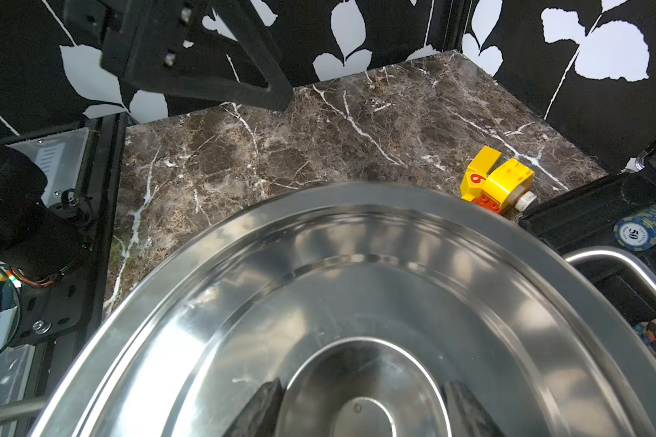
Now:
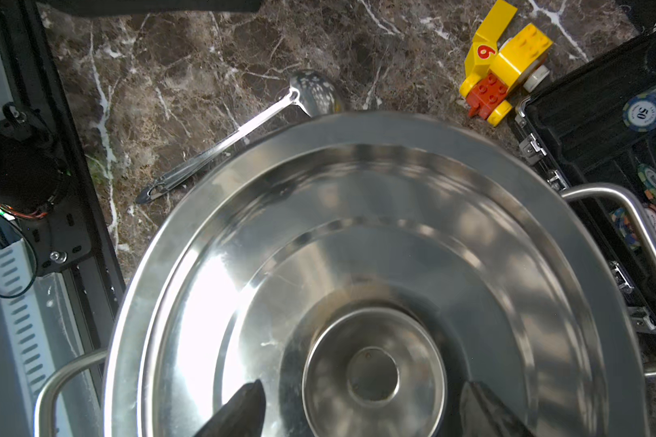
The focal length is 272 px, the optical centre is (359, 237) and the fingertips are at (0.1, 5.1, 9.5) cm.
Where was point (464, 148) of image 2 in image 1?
[459, 210]
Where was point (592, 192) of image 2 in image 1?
[595, 257]
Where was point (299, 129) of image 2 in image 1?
[307, 192]
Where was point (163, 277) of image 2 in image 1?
[148, 310]
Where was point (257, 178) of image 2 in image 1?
[265, 226]
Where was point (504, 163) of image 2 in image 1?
[497, 224]
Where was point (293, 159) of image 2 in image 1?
[298, 213]
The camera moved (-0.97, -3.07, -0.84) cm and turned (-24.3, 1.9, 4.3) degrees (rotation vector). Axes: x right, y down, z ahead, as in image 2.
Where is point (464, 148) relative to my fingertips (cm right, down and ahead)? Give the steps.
Same point in image 1: (459, 210)
Lens distortion: small, but non-square pixels can throw off triangulation
Depth by eye ≈ 15.1 cm
Right of the camera ≈ 5.9 cm
Down from the camera ≈ -4.6 cm
Offset = (right, down, depth) - fingertips = (5.9, -4.6, 15.1) - (0.1, 5.1, 9.5) = (5.8, -9.7, 5.6) cm
Between the fingers? no
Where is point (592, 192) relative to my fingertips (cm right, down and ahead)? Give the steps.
Same point in image 1: (595, 257)
Lens distortion: small, but non-square pixels can throw off triangulation
Depth by eye ≈ 14.9 cm
Right of the camera ≈ 12.8 cm
Down from the camera ≈ -2.3 cm
Offset = (right, down, depth) - fingertips = (12.8, -2.3, 14.9) - (0.1, 5.1, 9.5) = (12.7, -7.4, 5.4) cm
Between the fingers? no
